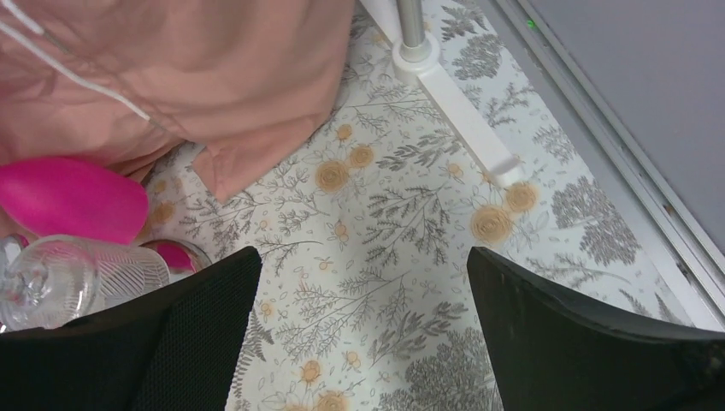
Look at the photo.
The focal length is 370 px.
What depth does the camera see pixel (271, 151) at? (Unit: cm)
43.0cm
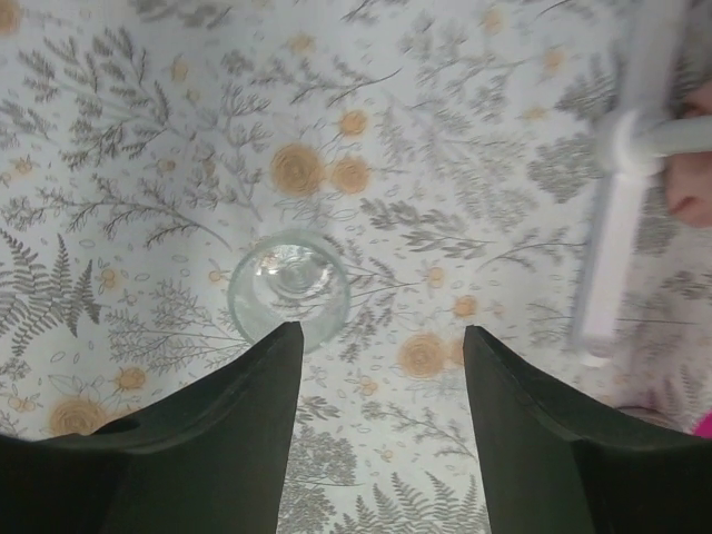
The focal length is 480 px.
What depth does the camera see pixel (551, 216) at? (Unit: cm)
38.8cm
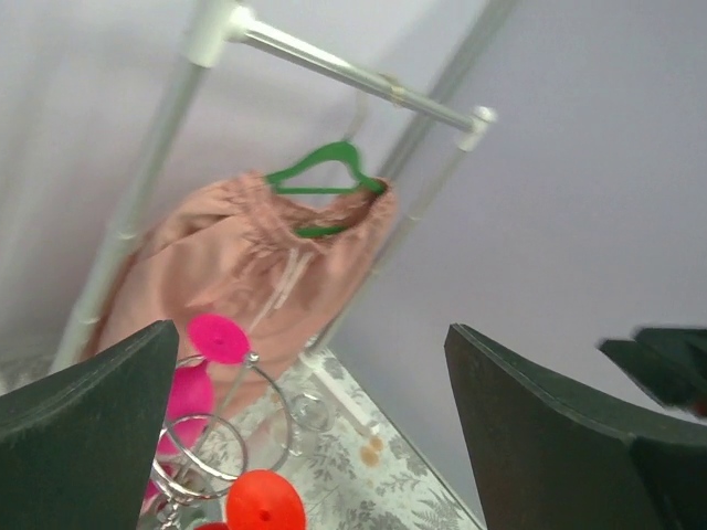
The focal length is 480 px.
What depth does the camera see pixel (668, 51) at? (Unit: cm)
72.1cm
